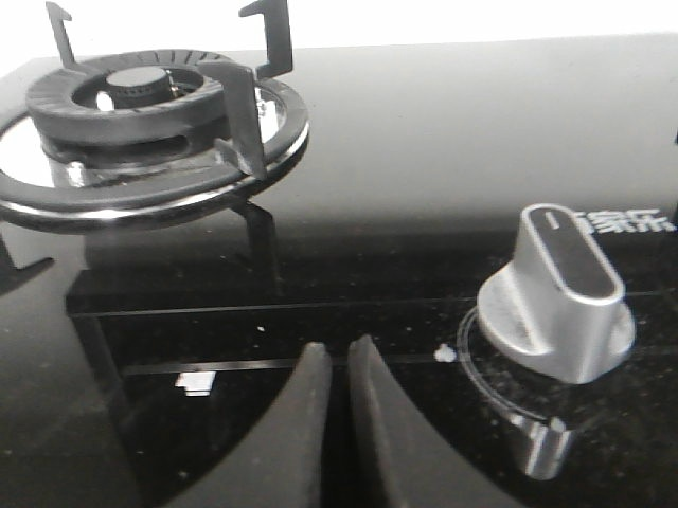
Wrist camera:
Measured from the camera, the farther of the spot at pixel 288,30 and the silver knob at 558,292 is the spot at pixel 288,30.
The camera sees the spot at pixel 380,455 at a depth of 2.9 in.
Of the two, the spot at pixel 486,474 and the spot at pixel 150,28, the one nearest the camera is the spot at pixel 486,474.
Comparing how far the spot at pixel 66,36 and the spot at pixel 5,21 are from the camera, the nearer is the spot at pixel 66,36.
